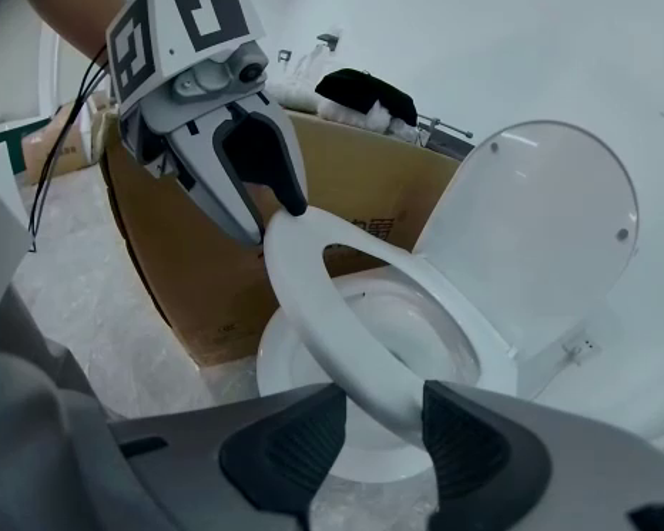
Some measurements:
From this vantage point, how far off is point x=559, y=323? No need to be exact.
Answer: 0.23 m, roughly.
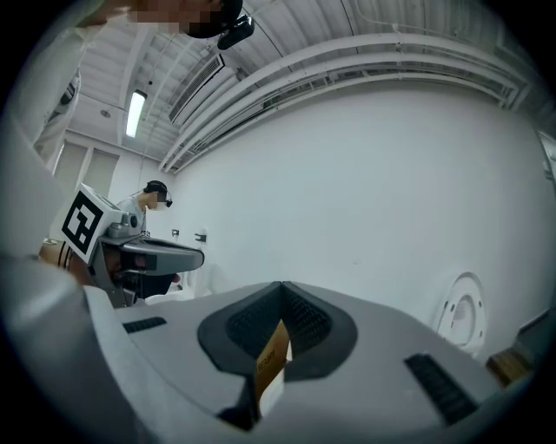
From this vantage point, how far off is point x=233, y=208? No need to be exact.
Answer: 1.35 m, roughly.
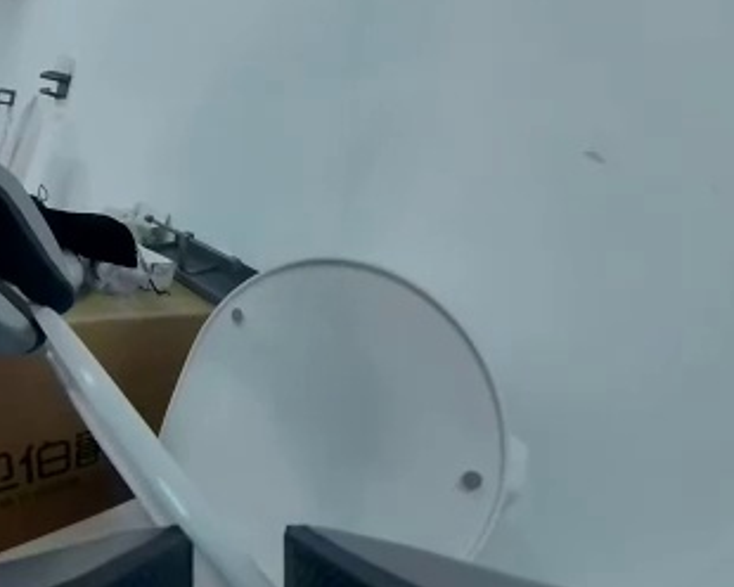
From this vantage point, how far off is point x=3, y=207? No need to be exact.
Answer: 0.13 m, roughly.
